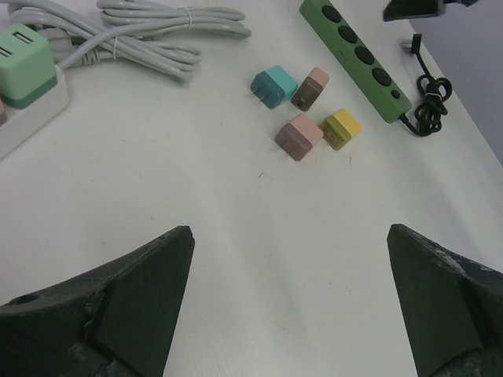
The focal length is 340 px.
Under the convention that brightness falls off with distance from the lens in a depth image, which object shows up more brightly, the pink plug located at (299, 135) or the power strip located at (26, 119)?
the power strip
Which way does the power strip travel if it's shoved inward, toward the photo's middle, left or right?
right
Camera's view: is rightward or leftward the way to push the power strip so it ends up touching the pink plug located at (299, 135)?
rightward
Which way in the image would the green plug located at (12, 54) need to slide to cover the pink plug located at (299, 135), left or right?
right
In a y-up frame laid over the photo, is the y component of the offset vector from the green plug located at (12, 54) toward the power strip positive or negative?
negative
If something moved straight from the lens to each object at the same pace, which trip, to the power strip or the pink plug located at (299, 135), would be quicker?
the power strip
